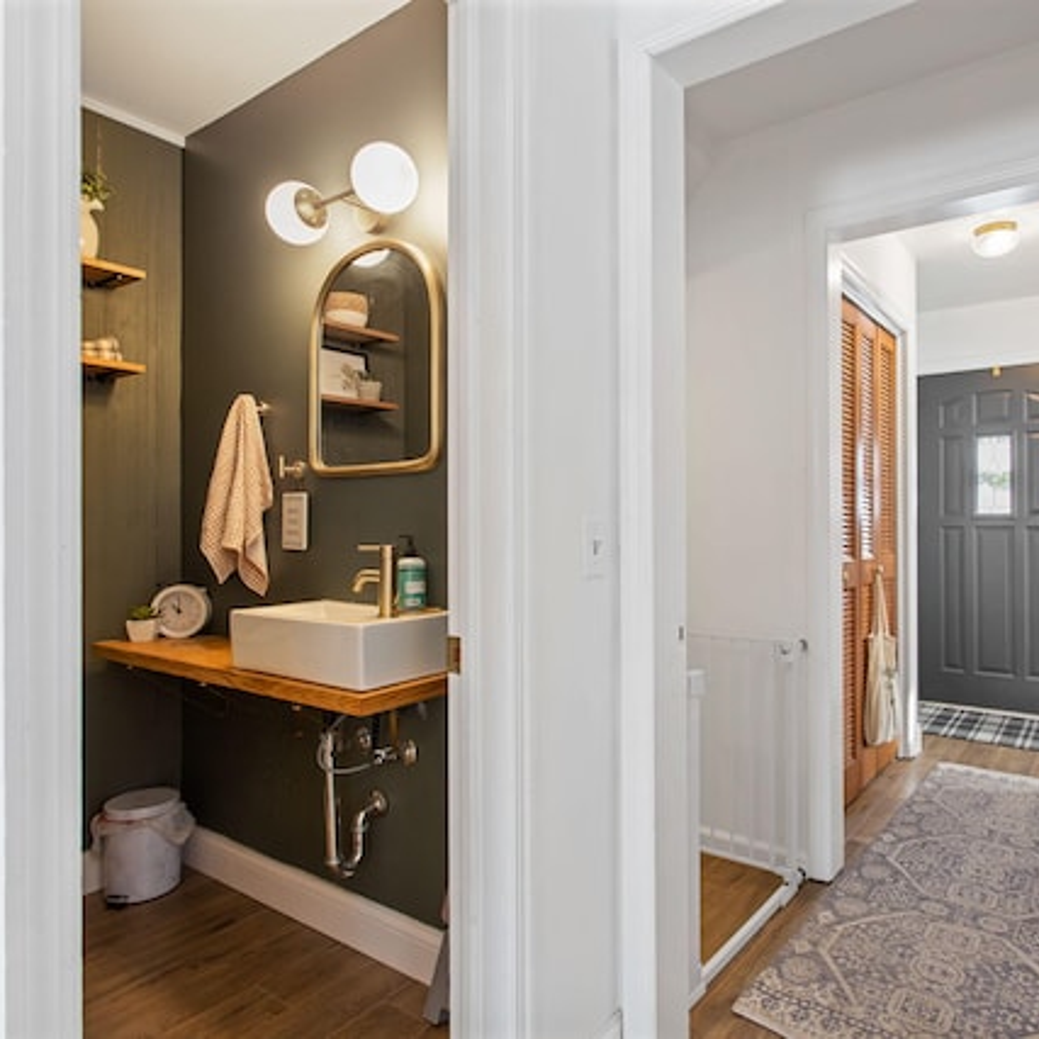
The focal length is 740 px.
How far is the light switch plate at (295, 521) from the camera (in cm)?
225.0
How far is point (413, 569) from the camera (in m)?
1.949
